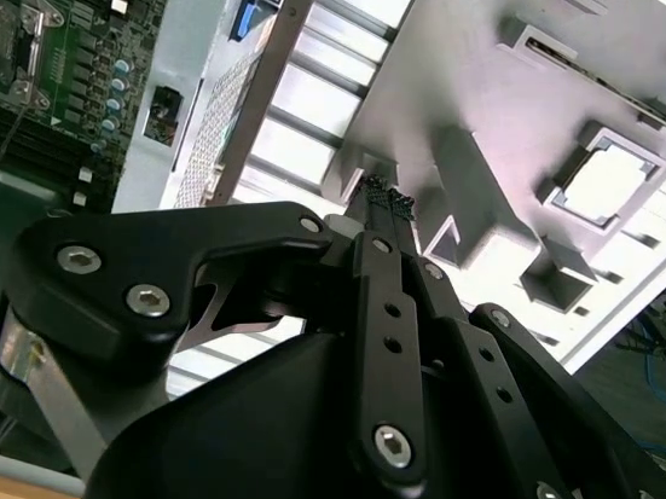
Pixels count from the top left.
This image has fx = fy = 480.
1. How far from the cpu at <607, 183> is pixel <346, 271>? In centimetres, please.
I get 28 centimetres.
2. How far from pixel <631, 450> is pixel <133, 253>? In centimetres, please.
I get 10 centimetres.
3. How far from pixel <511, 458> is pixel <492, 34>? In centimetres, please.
I get 28 centimetres.
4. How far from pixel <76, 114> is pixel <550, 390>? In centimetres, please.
I get 32 centimetres.
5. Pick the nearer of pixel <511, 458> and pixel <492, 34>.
It's pixel <511, 458>.
